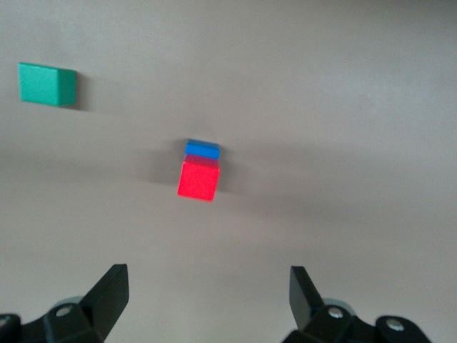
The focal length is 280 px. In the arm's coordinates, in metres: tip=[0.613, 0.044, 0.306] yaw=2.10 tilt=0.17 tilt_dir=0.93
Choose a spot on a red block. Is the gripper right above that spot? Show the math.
Red block: pixel (198, 178)
Going straight down, the gripper lands at: (209, 174)
Gap right in the picture: about -0.015 m
Gap up in the picture: about -0.005 m
Picture right, in the arm's axes = (cos(yaw), sin(yaw)) = (cos(2.10), sin(2.10)) = (-0.505, 0.863)
Picture up, in the arm's axes = (-sin(yaw), cos(yaw)) = (-0.863, -0.505)
Move = gap right * picture right + gap up * picture up = -0.015 * (-0.505, 0.863) + (-0.005) * (-0.863, -0.505) = (0.012, -0.010) m
New position = tip + move = (0.613, 0.044) + (0.012, -0.010) = (0.625, 0.034) m
Distance to move = sqrt(0.012^2 + (-0.010)^2) = 0.016 m
Lined up (within 0.02 m)? 0.016 < 0.02, so yes
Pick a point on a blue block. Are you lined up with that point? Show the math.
Blue block: pixel (205, 149)
Going straight down, the gripper lands at: (209, 174)
Gap right in the picture: about -0.006 m
Gap up in the picture: about 0.024 m
Picture right, in the arm's axes = (cos(yaw), sin(yaw)) = (cos(2.10), sin(2.10)) = (-0.505, 0.863)
Picture up, in the arm's axes = (-sin(yaw), cos(yaw)) = (-0.863, -0.505)
Move = gap right * picture right + gap up * picture up = -0.006 * (-0.505, 0.863) + 0.024 * (-0.863, -0.505) = (-0.018, -0.017) m
New position = tip + move = (0.613, 0.044) + (-0.018, -0.017) = (0.595, 0.027) m
Distance to move = sqrt((-0.018)^2 + (-0.017)^2) = 0.025 m
Lined up (within 0.02 m)? 0.025 >= 0.02, so no
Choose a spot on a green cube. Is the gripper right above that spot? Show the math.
Green cube: pixel (43, 85)
Going straight down, the gripper lands at: (209, 174)
Gap right in the picture: about -0.216 m
Gap up in the picture: about 0.120 m
Picture right, in the arm's axes = (cos(yaw), sin(yaw)) = (cos(2.10), sin(2.10)) = (-0.505, 0.863)
Picture up, in the arm's axes = (-sin(yaw), cos(yaw)) = (-0.863, -0.505)
Move = gap right * picture right + gap up * picture up = -0.216 * (-0.505, 0.863) + 0.120 * (-0.863, -0.505) = (0.006, -0.247) m
New position = tip + move = (0.613, 0.044) + (0.006, -0.247) = (0.619, -0.203) m
Distance to move = sqrt(0.006^2 + (-0.247)^2) = 0.247 m
Lined up (within 0.02 m)? 0.247 >= 0.02, so no
